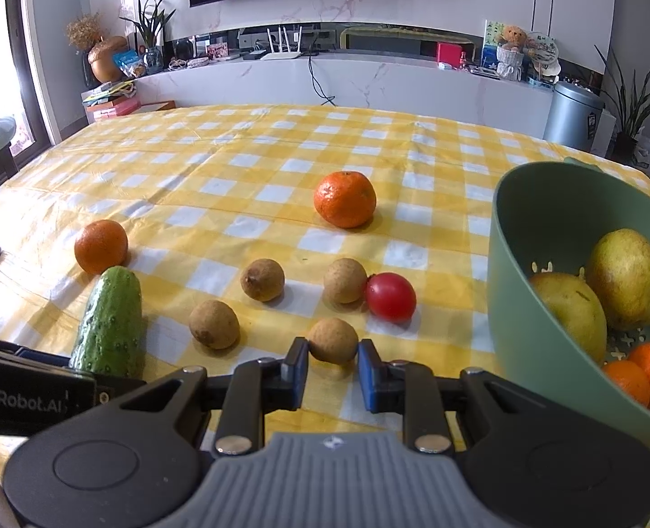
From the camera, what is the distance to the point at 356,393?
158 mm

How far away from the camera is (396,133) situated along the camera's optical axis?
40.2 centimetres

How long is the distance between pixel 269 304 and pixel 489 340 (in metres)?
0.133

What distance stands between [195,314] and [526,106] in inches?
66.86

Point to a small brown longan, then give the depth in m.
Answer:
(333, 340), 0.139 m

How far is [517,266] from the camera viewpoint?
0.108 meters

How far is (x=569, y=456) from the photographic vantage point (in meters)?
0.044

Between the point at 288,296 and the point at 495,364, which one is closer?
the point at 495,364

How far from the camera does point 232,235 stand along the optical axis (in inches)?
9.99

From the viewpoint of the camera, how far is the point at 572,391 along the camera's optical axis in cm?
8.7

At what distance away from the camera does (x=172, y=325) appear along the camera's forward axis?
0.191 metres

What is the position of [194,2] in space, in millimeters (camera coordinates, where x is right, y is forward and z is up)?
(-773, 1432, 1530)

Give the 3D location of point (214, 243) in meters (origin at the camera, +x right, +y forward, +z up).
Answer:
(-0.084, 0.248, 0.015)

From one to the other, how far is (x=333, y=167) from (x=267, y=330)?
0.201m

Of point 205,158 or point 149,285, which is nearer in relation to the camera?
point 149,285

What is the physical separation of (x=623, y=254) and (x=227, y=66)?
6.167 feet

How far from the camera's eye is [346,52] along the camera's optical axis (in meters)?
1.523

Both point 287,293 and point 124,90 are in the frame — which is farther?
point 124,90
